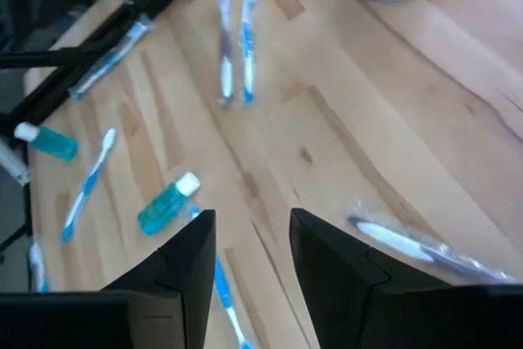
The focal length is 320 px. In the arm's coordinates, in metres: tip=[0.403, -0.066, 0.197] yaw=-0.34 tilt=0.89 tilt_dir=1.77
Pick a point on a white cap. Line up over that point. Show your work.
White cap: at (188, 183)
Spot straight below the gripper: (366, 267)
Error right in the picture ≈ -0.178 m
Error up in the picture ≈ 0.100 m
Picture right, in the arm's axes = (cos(yaw), sin(yaw)) = (cos(-0.34), sin(-0.34)) = (0.943, -0.333)
Picture up, in the arm's axes = (-sin(yaw), cos(yaw)) = (0.333, 0.943)
Move = error right · picture right + error up · picture up = -0.178 · (0.943, -0.333) + 0.100 · (0.333, 0.943) = (-0.135, 0.154) m
New position = tip + move = (0.403, -0.066) + (-0.135, 0.154) = (0.268, 0.088) m
Distance to move = √((-0.135)² + 0.154²) = 0.205 m
Lined up before the move (within 0.02 m)? 0.205 ≥ 0.02, so no
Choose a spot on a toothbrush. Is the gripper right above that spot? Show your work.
Toothbrush: at (108, 139)
Spot straight below the gripper: (366, 267)
Error right in the picture ≈ -0.339 m
Error up in the picture ≈ 0.202 m
Picture right, in the arm's axes = (cos(yaw), sin(yaw)) = (cos(-0.34), sin(-0.34)) = (0.943, -0.333)
Picture up, in the arm's axes = (-sin(yaw), cos(yaw)) = (0.333, 0.943)
Move = error right · picture right + error up · picture up = -0.339 · (0.943, -0.333) + 0.202 · (0.333, 0.943) = (-0.252, 0.303) m
New position = tip + move = (0.403, -0.066) + (-0.252, 0.303) = (0.151, 0.237) m
Distance to move = √((-0.252)² + 0.303²) = 0.394 m
Lined up (within 0.02 m)? 0.394 ≥ 0.02, so no
